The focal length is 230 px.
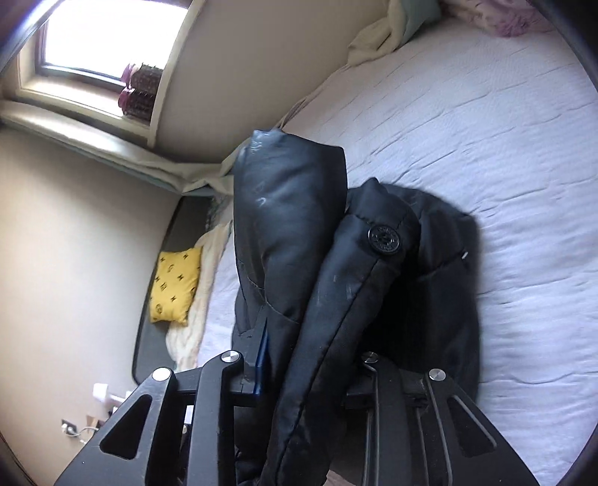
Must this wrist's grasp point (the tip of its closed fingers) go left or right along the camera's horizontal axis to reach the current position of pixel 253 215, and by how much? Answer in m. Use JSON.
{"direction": "left", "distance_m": 0.020}

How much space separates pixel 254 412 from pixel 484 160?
0.267 meters

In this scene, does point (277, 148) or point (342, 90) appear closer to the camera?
point (277, 148)

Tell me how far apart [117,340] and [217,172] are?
0.970 metres

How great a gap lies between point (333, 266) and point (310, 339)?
28mm

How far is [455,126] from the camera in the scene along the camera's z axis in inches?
7.54

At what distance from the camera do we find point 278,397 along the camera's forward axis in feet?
0.251

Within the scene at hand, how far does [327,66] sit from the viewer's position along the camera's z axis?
1.790 feet

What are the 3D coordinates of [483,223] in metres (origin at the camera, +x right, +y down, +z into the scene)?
(0.161, -0.029, 0.152)

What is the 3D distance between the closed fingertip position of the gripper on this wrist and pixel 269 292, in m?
0.044

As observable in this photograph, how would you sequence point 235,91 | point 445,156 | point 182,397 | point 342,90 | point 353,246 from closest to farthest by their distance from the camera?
1. point 182,397
2. point 353,246
3. point 445,156
4. point 342,90
5. point 235,91

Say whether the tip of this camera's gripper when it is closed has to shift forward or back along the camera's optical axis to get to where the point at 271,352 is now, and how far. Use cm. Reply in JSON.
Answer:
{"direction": "back", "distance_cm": 4.4}

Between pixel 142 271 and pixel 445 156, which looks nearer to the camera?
pixel 445 156

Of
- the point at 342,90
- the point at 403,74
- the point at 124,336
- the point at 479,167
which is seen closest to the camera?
the point at 479,167

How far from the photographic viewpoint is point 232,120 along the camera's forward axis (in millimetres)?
782

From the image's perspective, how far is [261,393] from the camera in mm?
70

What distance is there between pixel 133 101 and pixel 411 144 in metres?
1.148

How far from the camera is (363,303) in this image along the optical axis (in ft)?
0.263

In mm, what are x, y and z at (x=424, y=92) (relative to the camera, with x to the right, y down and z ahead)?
(194, -250, 248)

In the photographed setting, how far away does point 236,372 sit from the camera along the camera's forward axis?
75 mm

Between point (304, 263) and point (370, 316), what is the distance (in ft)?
0.106

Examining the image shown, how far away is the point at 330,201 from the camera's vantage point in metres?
0.099

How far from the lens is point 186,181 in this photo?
96.3 centimetres

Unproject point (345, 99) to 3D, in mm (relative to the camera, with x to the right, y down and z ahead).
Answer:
(118, -378, 459)

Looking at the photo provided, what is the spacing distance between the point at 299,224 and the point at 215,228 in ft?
3.036

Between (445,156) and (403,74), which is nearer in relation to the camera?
(445,156)

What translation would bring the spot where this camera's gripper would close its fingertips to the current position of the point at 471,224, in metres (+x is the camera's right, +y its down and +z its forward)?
(0.154, -0.065, 0.032)
